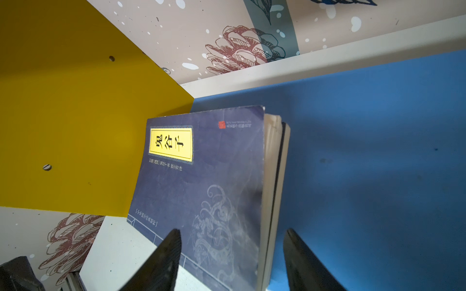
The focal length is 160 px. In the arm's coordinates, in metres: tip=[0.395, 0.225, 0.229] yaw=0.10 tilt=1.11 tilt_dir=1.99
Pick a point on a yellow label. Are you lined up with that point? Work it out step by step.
Yellow label: pixel (170, 141)
Going straight down, the gripper lands at: (250, 238)
Gap right in the image ≈ -0.082 m
Gap up in the image ≈ 0.092 m
Image right, in the arm's axes = (cos(yaw), sin(yaw)) = (cos(0.10), sin(0.10)) = (0.995, 0.100)
Image up, in the arm's axes = (-sin(yaw), cos(yaw)) = (-0.100, 0.995)
Move = gap right · image right + gap up · image up = -0.082 · (0.995, 0.100) + 0.092 · (-0.100, 0.995) = (-0.091, 0.083) m
New position = tip + move = (0.395, 0.225) + (-0.091, 0.083) = (0.304, 0.308) m
Distance to move = √((-0.091)² + 0.083²) = 0.123 m
Lined up (within 0.02 m)? 0.123 ≥ 0.02, so no
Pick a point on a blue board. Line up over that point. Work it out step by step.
Blue board: pixel (374, 196)
Going straight down, the gripper lands at: (250, 238)
Gap right in the image ≈ 0.083 m
Gap up in the image ≈ 0.024 m
Image right, in the arm's axes = (cos(yaw), sin(yaw)) = (cos(0.10), sin(0.10)) = (0.995, 0.100)
Image up, in the arm's axes = (-sin(yaw), cos(yaw)) = (-0.100, 0.995)
Move = gap right · image right + gap up · image up = 0.083 · (0.995, 0.100) + 0.024 · (-0.100, 0.995) = (0.080, 0.032) m
New position = tip + move = (0.395, 0.225) + (0.080, 0.032) = (0.475, 0.257) m
Distance to move = √(0.080² + 0.032²) = 0.086 m
Lined up already (within 0.02 m)? 0.086 ≥ 0.02, so no
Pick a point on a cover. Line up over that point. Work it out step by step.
Cover: pixel (198, 192)
Going straight down, the gripper lands at: (250, 238)
Gap right in the image ≈ -0.046 m
Gap up in the image ≈ 0.036 m
Image right, in the arm's axes = (cos(yaw), sin(yaw)) = (cos(0.10), sin(0.10)) = (0.995, 0.100)
Image up, in the arm's axes = (-sin(yaw), cos(yaw)) = (-0.100, 0.995)
Move = gap right · image right + gap up · image up = -0.046 · (0.995, 0.100) + 0.036 · (-0.100, 0.995) = (-0.049, 0.031) m
New position = tip + move = (0.395, 0.225) + (-0.049, 0.031) = (0.346, 0.256) m
Distance to move = √((-0.049)² + 0.031²) = 0.058 m
Lined up already (within 0.02 m)? 0.058 ≥ 0.02, so no
